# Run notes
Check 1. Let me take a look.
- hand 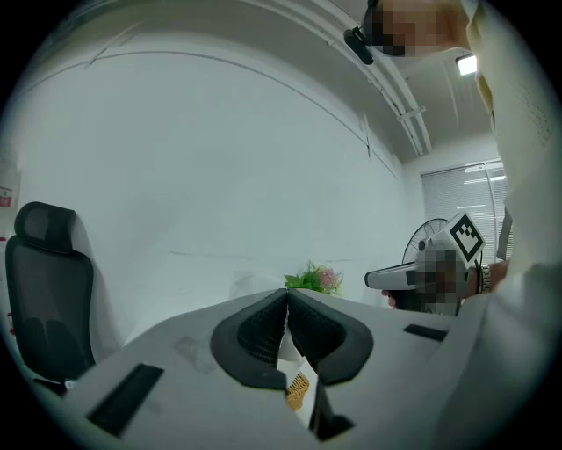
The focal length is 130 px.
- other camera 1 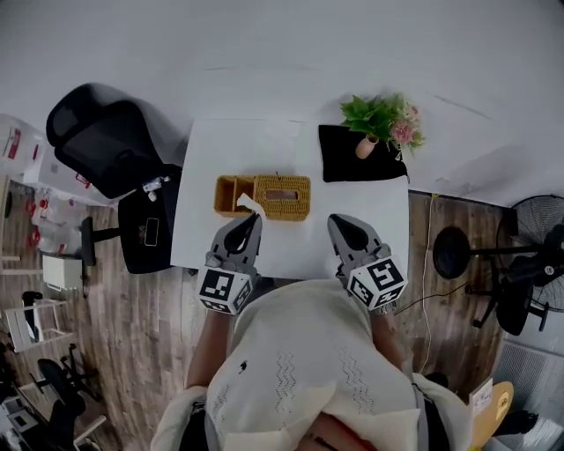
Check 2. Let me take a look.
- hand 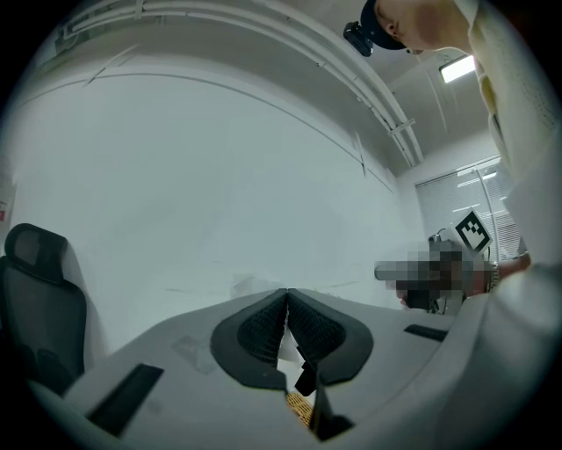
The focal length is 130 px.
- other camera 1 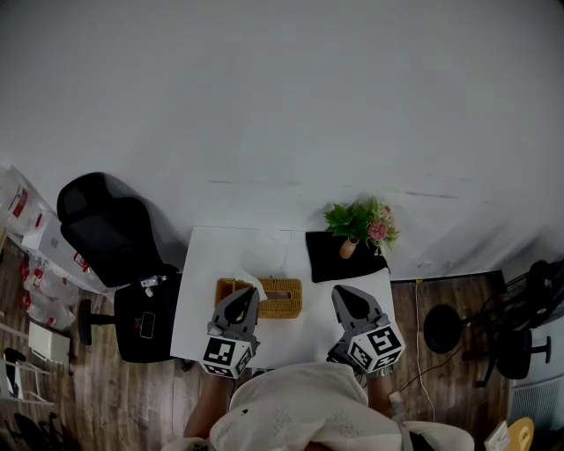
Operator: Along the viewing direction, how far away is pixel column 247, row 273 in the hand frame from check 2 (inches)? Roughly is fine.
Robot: roughly 18 inches
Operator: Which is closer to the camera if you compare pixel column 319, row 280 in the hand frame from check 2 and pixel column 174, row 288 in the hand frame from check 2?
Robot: pixel column 174, row 288 in the hand frame from check 2
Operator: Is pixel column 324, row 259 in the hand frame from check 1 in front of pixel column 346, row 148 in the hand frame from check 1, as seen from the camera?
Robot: yep
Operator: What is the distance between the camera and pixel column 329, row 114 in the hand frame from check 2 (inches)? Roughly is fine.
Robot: roughly 44 inches
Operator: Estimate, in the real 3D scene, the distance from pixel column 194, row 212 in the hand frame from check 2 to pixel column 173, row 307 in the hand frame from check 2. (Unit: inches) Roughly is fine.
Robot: roughly 13 inches
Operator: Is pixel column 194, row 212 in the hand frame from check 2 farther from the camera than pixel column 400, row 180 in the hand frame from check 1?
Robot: nope
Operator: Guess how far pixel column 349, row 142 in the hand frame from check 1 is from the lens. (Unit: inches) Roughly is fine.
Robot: roughly 35 inches
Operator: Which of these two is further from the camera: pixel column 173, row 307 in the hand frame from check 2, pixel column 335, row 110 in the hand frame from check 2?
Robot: pixel column 335, row 110 in the hand frame from check 2
